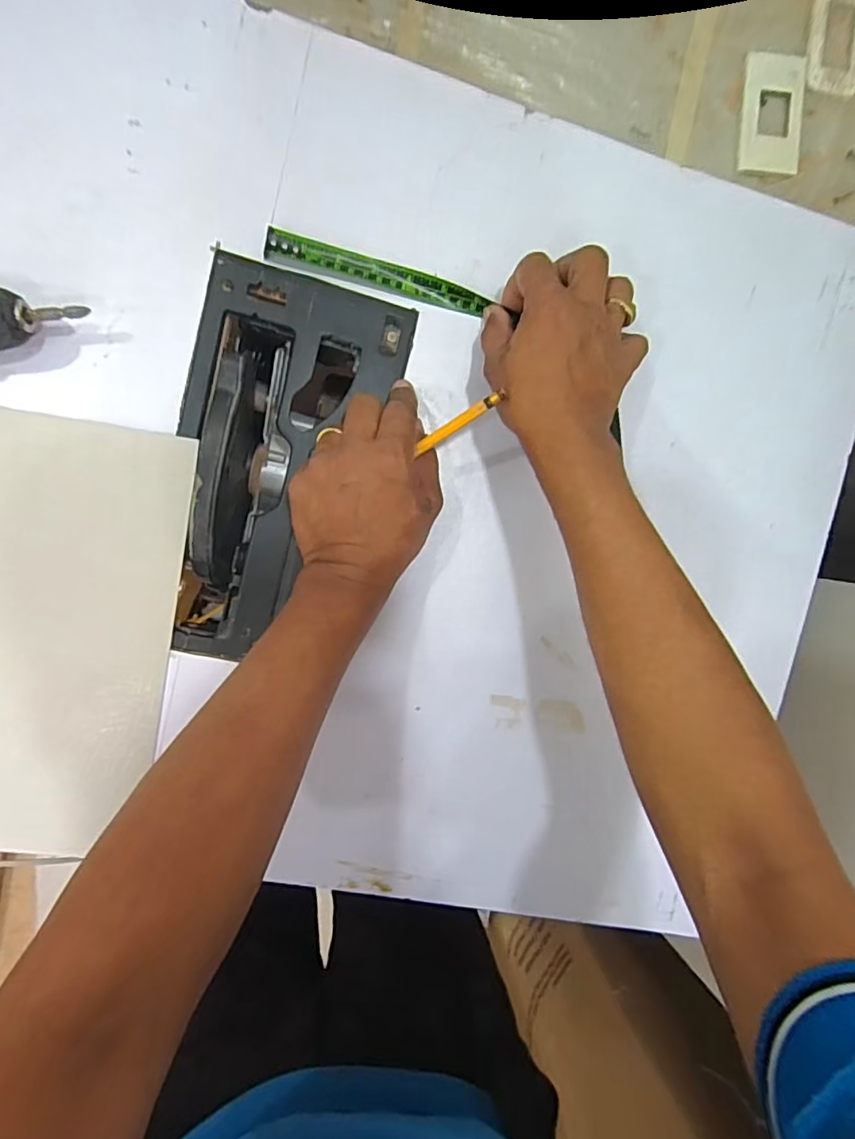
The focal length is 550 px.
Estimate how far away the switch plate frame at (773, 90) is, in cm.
60.3
